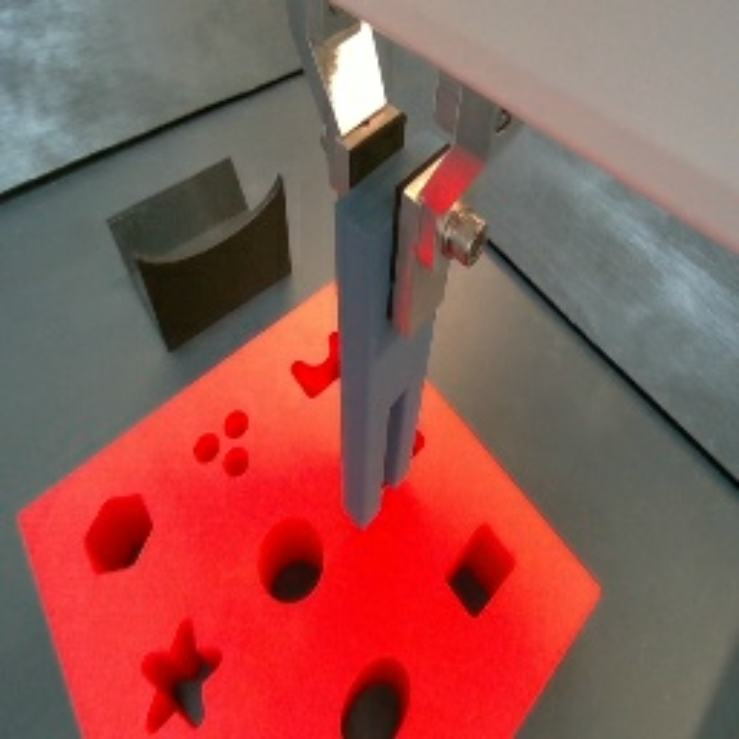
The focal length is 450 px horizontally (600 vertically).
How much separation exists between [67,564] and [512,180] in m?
0.417

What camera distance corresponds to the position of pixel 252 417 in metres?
0.283

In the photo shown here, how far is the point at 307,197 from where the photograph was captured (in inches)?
18.35

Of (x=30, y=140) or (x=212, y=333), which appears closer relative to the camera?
(x=212, y=333)

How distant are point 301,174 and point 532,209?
0.237 meters

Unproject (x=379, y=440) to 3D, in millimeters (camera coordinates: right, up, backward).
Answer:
(8, -22, -200)

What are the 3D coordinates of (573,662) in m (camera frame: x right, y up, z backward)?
(0.128, -0.131, -0.270)

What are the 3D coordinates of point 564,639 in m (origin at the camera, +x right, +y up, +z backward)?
(0.104, -0.102, -0.229)

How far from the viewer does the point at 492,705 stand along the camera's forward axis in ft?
0.701

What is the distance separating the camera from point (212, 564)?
0.240 meters

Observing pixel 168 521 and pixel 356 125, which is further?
pixel 168 521

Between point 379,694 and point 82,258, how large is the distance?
379mm

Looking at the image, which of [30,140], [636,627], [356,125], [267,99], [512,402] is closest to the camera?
[356,125]

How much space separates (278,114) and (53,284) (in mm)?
283

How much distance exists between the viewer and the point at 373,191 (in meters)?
0.134

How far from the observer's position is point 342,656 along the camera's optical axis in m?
0.221

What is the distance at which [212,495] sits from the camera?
258 mm

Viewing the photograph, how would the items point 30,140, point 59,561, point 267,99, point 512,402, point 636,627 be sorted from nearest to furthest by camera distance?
point 59,561
point 636,627
point 512,402
point 30,140
point 267,99

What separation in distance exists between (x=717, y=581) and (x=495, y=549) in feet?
0.542

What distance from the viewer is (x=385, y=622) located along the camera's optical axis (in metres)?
0.230

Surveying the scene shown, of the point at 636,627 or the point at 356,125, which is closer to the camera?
the point at 356,125

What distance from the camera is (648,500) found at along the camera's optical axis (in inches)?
12.64

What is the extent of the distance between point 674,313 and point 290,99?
445 millimetres
